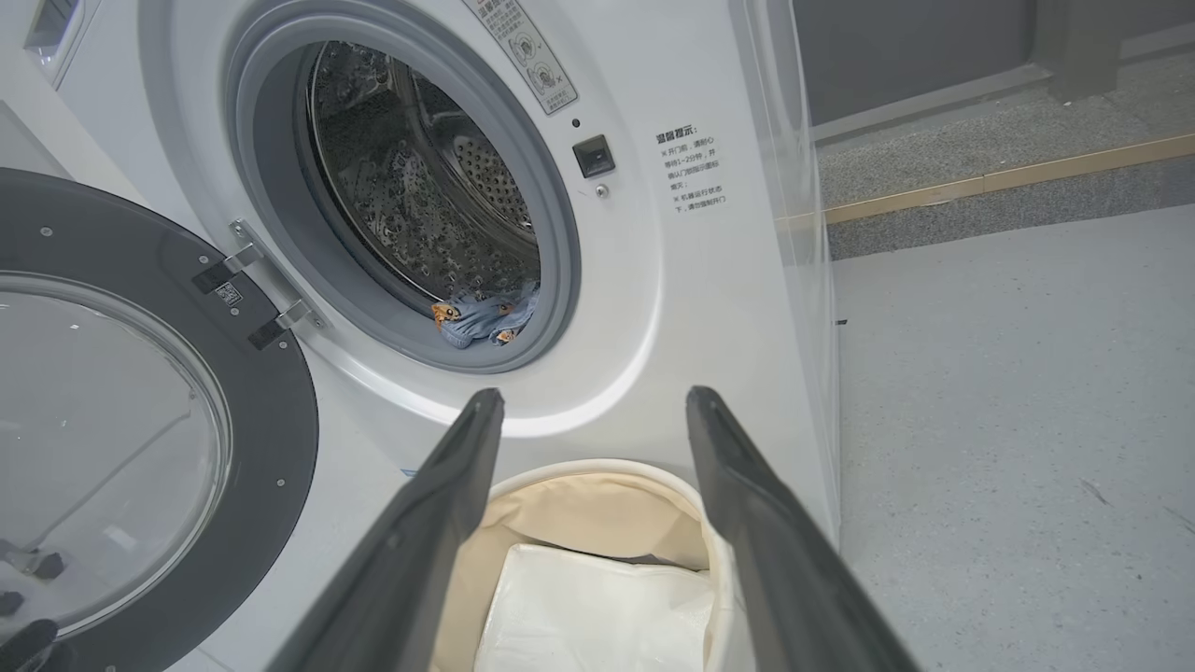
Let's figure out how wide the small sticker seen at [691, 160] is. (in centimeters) 3.3 cm.
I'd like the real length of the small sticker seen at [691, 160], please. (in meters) 0.048 m.
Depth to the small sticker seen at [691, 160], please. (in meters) 0.257 m.
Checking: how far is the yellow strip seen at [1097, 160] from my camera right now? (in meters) 0.690 m.
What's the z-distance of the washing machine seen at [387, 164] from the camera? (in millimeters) 687 mm.
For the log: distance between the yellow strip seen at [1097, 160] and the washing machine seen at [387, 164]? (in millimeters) 1115 mm.
